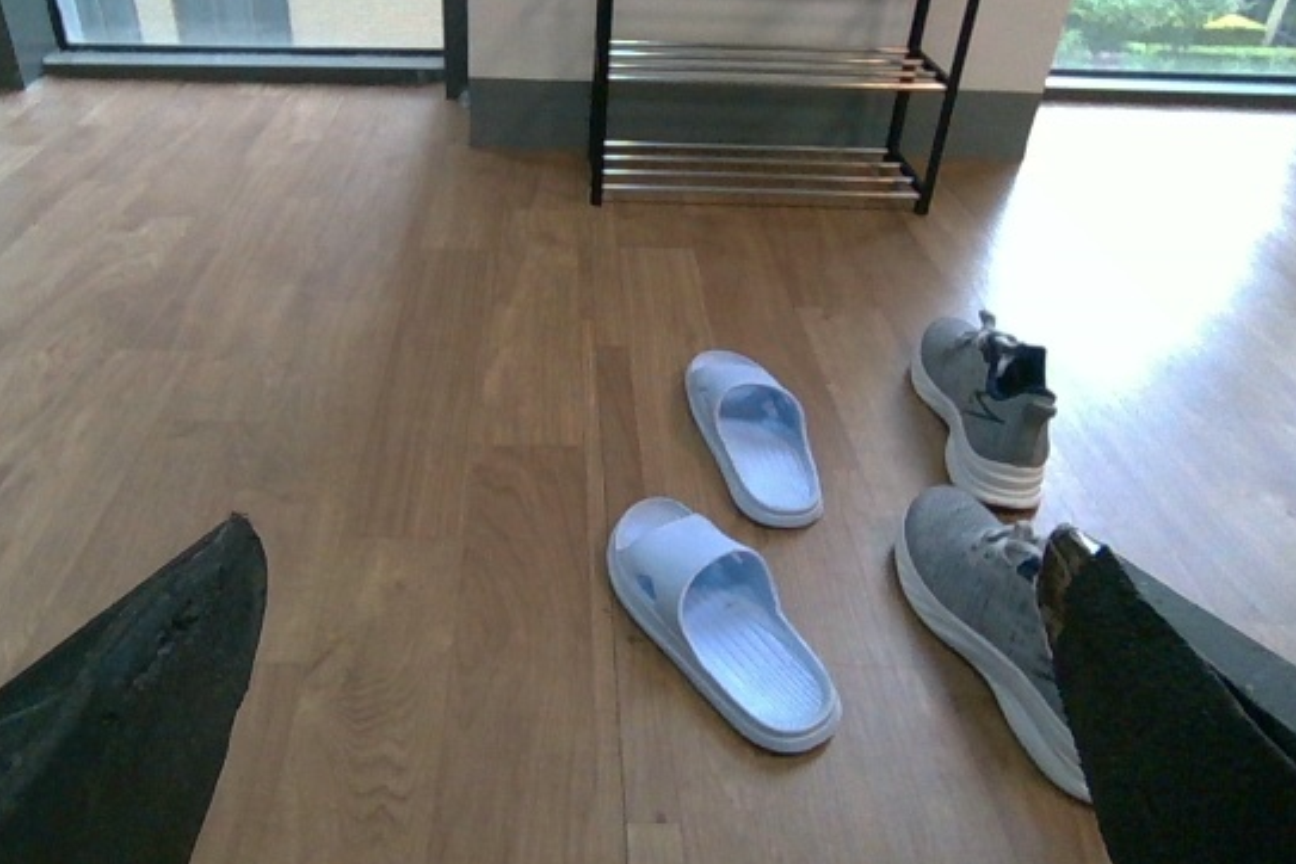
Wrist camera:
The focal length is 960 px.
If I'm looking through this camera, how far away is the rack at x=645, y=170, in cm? around 150.2 cm
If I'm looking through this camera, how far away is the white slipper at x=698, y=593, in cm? around 73.0 cm
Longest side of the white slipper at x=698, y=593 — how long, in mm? around 223 mm
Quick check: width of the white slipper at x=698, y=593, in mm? around 97 mm
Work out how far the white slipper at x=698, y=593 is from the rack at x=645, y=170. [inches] around 35.6 in
